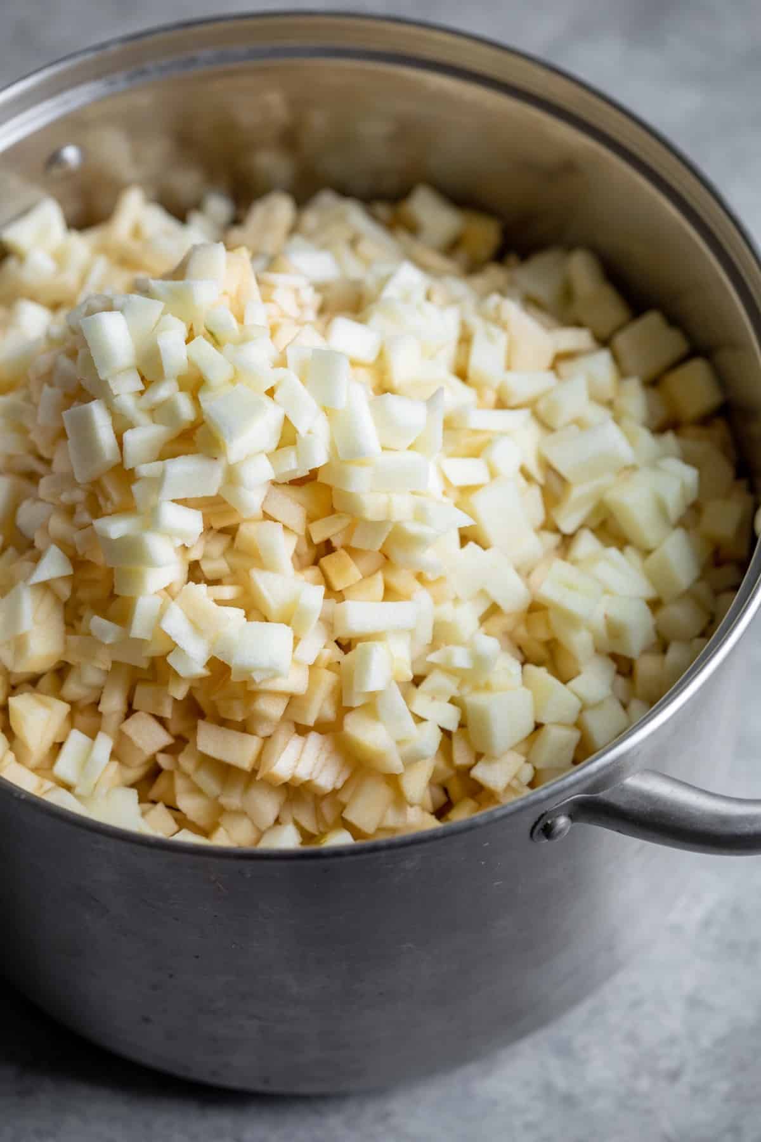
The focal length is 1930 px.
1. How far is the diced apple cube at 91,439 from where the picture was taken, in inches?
18.3 in
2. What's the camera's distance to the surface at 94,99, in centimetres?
56.1 cm
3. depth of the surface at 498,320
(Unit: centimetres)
54.4 cm
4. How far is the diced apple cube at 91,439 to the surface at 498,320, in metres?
0.136 m
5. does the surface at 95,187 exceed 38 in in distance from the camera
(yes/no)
no
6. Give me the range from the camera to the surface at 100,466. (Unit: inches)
18.4 in
